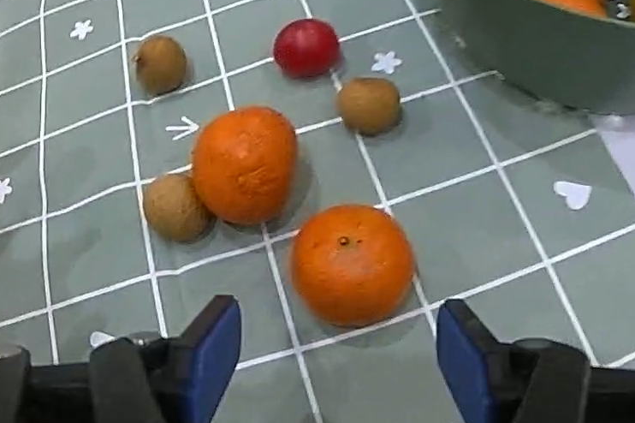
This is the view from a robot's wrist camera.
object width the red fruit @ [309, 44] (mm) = 30
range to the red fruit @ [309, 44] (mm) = 284
